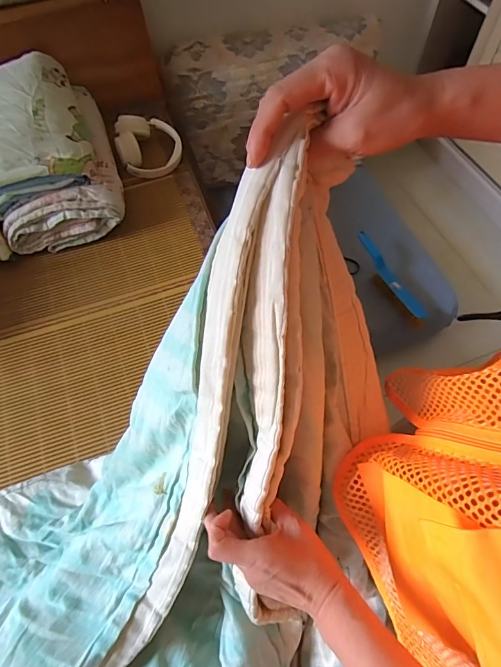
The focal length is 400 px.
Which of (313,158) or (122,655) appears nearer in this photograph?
(313,158)

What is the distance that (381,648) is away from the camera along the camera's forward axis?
1.031ft

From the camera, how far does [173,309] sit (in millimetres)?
859

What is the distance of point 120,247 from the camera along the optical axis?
3.074ft

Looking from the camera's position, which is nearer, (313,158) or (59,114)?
(313,158)

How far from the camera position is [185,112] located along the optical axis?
1.239 metres

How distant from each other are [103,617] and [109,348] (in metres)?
0.472

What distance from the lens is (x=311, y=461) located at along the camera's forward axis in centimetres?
42.3

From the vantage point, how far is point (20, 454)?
0.735m

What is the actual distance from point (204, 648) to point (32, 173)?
89.2cm

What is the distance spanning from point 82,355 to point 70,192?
0.364m

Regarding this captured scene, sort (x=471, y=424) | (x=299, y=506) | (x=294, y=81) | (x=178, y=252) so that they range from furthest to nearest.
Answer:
(x=178, y=252)
(x=299, y=506)
(x=471, y=424)
(x=294, y=81)

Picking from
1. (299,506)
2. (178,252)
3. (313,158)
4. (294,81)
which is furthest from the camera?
(178,252)

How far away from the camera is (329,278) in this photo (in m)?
0.363

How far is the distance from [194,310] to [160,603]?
364 mm

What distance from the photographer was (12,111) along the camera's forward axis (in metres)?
0.870

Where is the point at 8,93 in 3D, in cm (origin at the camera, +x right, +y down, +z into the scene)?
(-54.0, -53.6, 88.6)

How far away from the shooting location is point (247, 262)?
29.9cm

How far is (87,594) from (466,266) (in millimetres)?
1452

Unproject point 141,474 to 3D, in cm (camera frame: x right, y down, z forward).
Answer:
(-14.0, 18.0, 51.4)

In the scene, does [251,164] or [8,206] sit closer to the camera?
[251,164]

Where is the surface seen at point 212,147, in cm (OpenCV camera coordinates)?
(-12.4, -61.2, 131.7)

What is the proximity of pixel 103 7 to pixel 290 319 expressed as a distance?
1096mm
